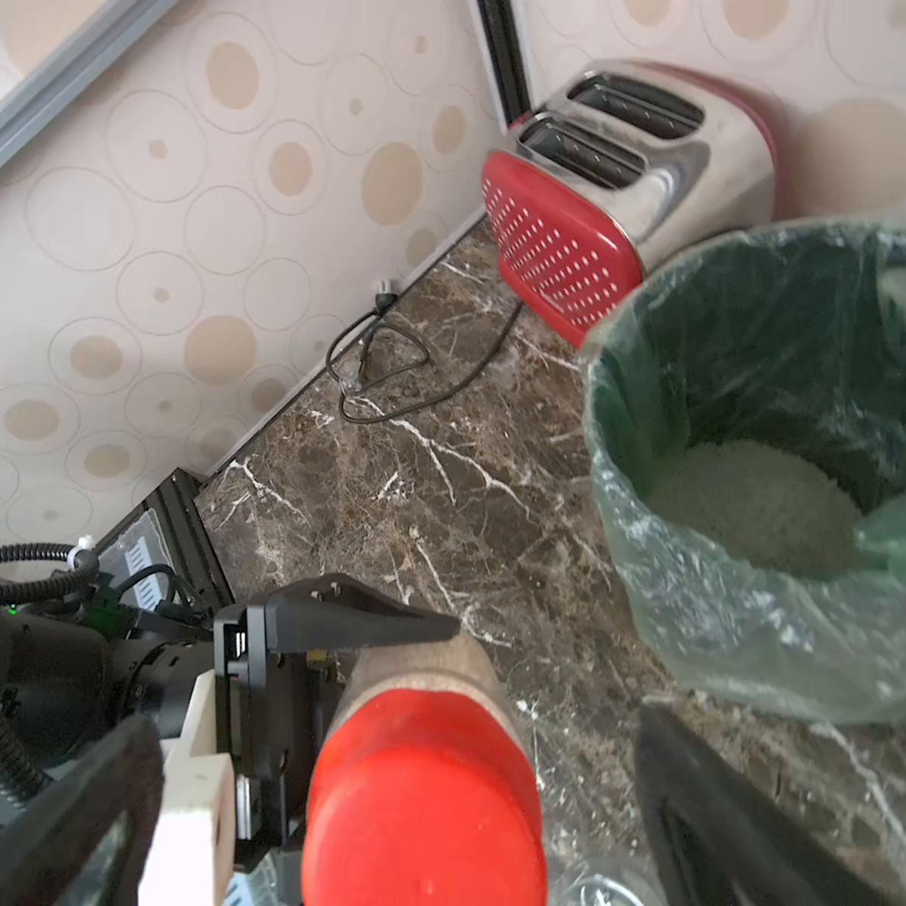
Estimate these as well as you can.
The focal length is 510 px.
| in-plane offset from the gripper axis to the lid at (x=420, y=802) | 5 mm right and 43 mm down |
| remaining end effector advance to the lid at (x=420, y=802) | 15 mm |
